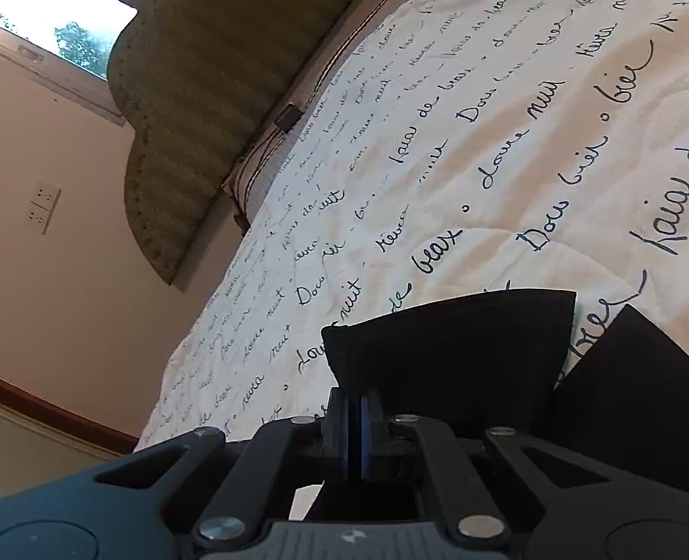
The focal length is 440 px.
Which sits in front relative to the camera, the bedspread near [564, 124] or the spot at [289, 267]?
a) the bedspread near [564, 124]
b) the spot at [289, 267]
a) the bedspread near [564, 124]
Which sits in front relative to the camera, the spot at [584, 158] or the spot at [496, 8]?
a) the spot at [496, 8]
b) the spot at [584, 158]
b) the spot at [584, 158]
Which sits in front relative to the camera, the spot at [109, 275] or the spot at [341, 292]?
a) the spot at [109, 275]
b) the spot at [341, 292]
b) the spot at [341, 292]
